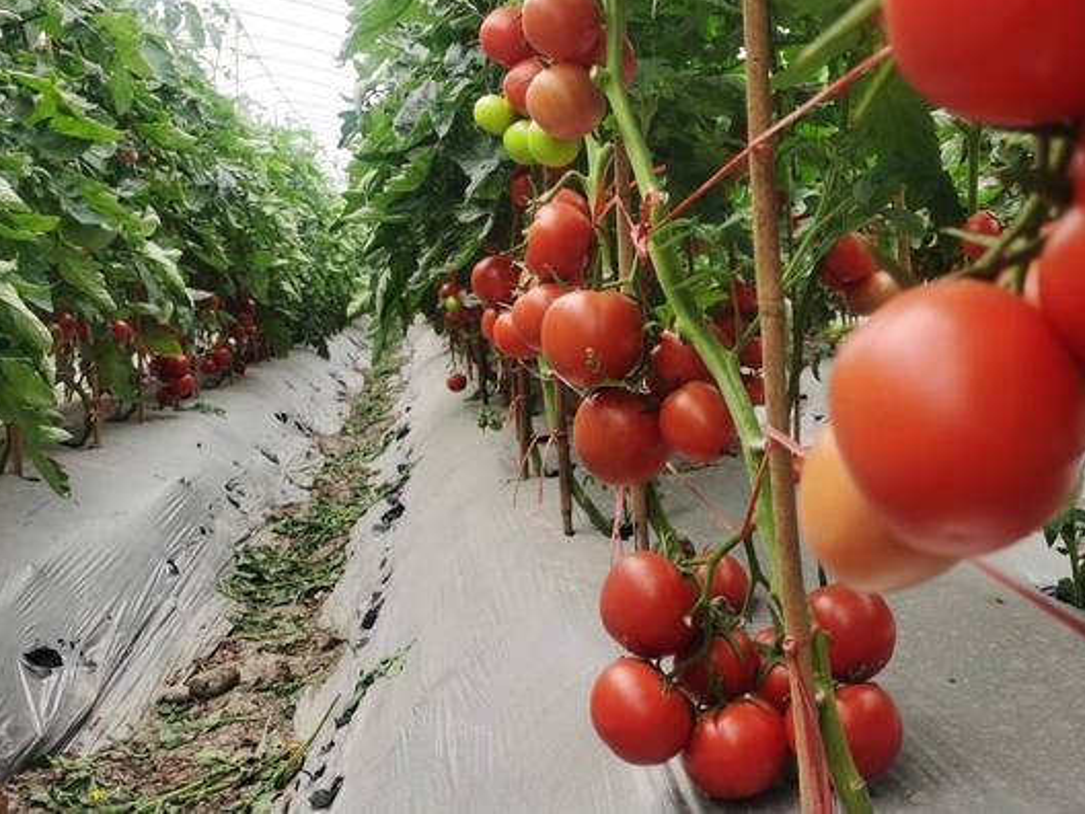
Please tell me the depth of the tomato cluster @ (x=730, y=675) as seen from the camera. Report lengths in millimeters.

850

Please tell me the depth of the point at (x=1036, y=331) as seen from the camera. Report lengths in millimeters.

321

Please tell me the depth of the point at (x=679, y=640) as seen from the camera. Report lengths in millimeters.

837

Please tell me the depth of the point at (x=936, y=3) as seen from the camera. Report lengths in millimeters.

310

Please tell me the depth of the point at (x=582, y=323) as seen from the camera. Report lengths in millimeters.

815

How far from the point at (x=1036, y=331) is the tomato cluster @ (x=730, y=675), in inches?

23.1

